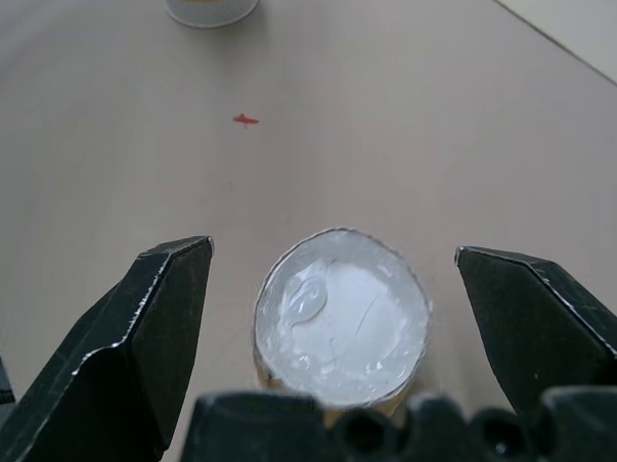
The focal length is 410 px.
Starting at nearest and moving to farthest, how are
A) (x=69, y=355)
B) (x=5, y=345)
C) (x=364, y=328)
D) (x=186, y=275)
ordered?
1. (x=69, y=355)
2. (x=186, y=275)
3. (x=364, y=328)
4. (x=5, y=345)

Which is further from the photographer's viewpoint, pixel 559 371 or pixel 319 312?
pixel 319 312

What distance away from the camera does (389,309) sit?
0.139m

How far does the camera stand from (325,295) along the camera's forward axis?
0.142 m

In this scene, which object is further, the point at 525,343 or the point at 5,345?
the point at 5,345

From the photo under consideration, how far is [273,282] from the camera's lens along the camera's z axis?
14.7cm

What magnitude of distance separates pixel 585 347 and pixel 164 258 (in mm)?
72

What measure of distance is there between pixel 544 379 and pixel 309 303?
8.2 centimetres

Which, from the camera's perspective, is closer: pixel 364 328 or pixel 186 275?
pixel 186 275

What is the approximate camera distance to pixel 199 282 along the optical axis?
9.2 cm

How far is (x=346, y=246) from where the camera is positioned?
0.502 ft

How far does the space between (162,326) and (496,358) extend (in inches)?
2.66

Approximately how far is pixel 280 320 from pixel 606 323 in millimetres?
96

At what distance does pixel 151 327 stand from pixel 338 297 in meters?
0.086

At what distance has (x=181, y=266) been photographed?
7.9cm

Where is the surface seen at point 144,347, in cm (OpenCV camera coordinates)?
(-2.5, 1.8, 6.1)

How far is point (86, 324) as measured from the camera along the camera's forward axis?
61mm

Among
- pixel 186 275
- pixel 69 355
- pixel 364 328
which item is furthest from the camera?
pixel 364 328

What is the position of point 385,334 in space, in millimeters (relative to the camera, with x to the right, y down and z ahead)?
(25, 34, 134)

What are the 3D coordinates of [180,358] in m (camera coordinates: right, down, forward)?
(-0.024, 0.024, 0.075)

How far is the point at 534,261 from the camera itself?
0.255ft

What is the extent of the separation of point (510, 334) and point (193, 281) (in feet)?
0.217

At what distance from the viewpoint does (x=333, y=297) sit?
0.141 m
